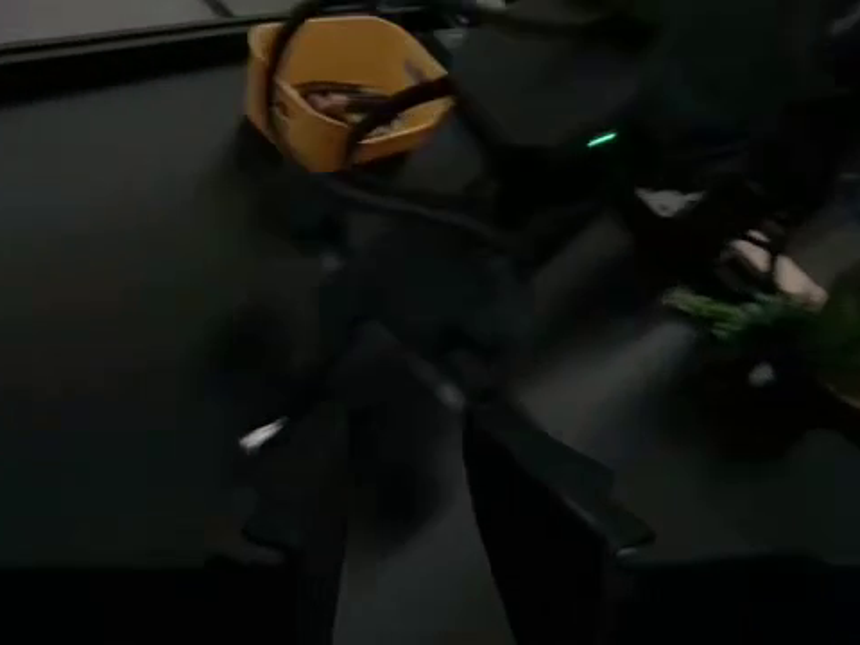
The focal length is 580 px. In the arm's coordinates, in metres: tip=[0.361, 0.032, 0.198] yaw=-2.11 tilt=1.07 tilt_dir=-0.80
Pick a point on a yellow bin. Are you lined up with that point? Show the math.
Yellow bin: pixel (353, 47)
Spot straight below the gripper: (182, 621)
Error right in the image: about 0.047 m
Error up in the image: about 0.415 m
Image right, in the arm's axes = (cos(yaw), sin(yaw)) = (cos(-2.11), sin(-2.11)) = (-0.513, -0.858)
Image up, in the arm's axes = (-sin(yaw), cos(yaw)) = (0.858, -0.513)
Move = error right * image right + error up * image up = 0.047 * (-0.513, -0.858) + 0.415 * (0.858, -0.513) = (0.332, -0.253) m
Goal = tip + move = (0.361, 0.032) + (0.332, -0.253) = (0.693, -0.221) m
Length of the move = sqrt(0.332^2 + (-0.253)^2) = 0.417 m
Lined up (within 0.02 m)? 0.417 >= 0.02, so no
